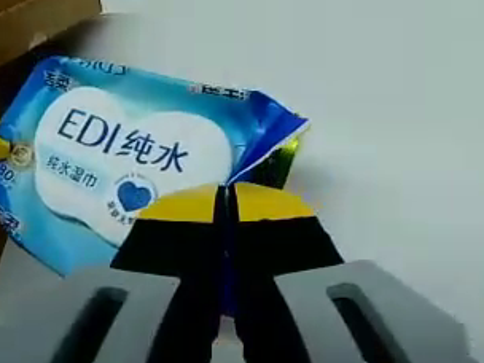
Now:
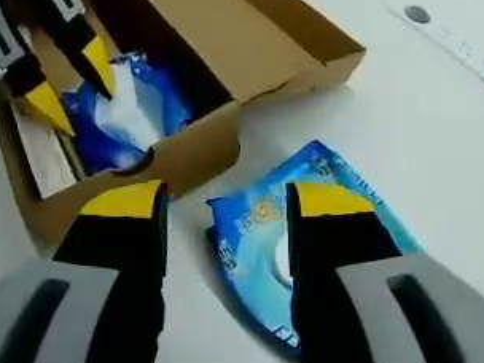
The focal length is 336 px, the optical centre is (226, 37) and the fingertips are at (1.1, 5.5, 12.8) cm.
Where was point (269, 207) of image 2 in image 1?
[24, 147]
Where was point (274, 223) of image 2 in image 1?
[32, 160]
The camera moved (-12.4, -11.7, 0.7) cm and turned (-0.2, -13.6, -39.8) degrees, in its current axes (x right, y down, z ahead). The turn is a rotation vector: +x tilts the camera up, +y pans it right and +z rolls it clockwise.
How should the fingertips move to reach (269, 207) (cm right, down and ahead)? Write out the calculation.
Match in image 1: (24, 147)
Lens distortion: too large to triangulate
Estimated depth ≈ 20.1 cm
Right of the camera ≈ 2.9 cm
Down from the camera ≈ 11.3 cm
From the fingertips = (right, down, depth) - fingertips = (2.9, 11.3, 20.1) - (1.1, 5.5, 12.8) = (1.8, 5.8, 7.3) cm
Would the fingertips close on that exact spot? no
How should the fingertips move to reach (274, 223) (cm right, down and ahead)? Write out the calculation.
Match in image 1: (32, 160)
Lens distortion: too large to triangulate
Estimated depth ≈ 19.4 cm
Right of the camera ≈ 3.2 cm
Down from the camera ≈ 12.2 cm
From the fingertips = (right, down, depth) - fingertips = (3.2, 12.2, 19.4) - (1.1, 5.5, 12.8) = (2.1, 6.7, 6.6) cm
Would the fingertips close on that exact spot? no
